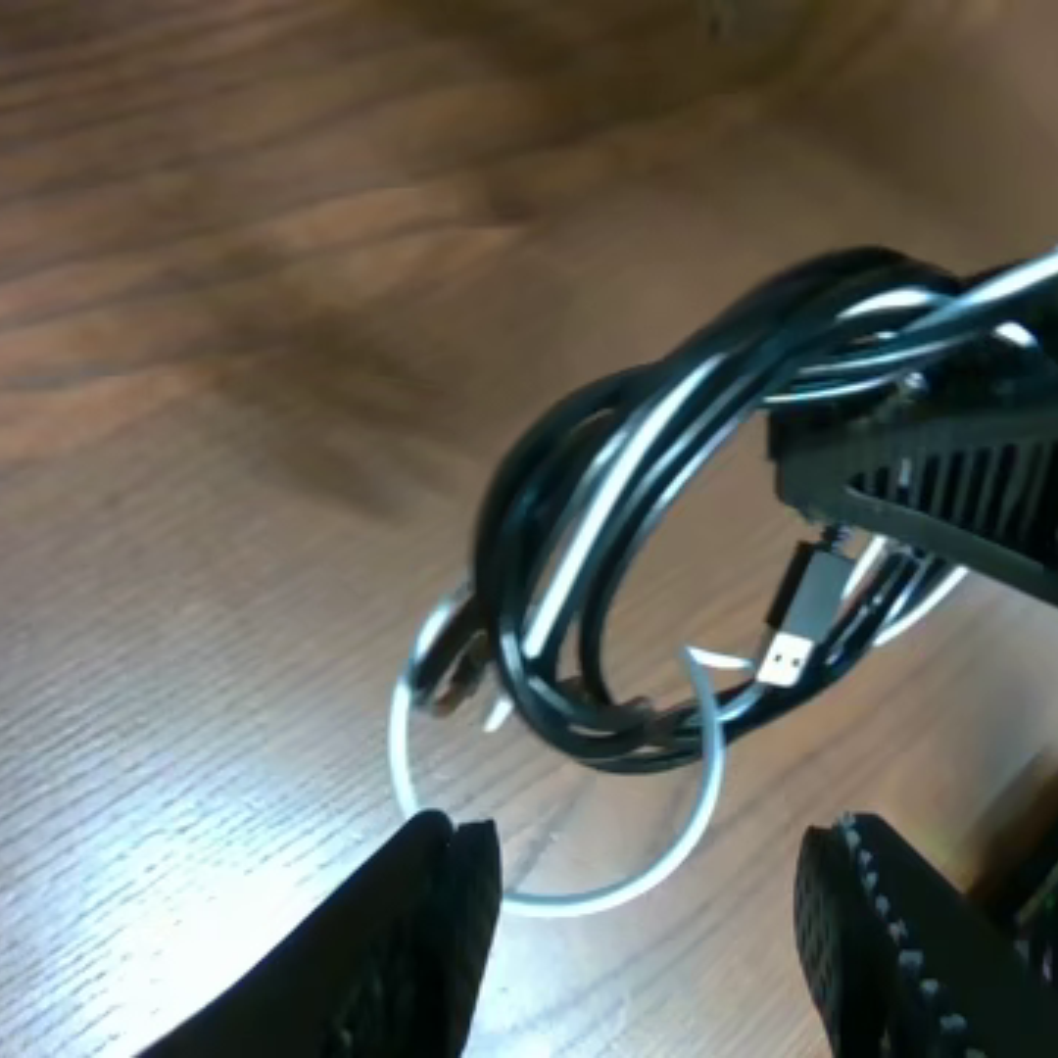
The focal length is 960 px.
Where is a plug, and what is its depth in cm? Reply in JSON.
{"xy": [803, 612], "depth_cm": 21.4}
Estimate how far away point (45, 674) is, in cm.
24.7
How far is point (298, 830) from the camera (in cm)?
28.7
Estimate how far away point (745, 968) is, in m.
0.39
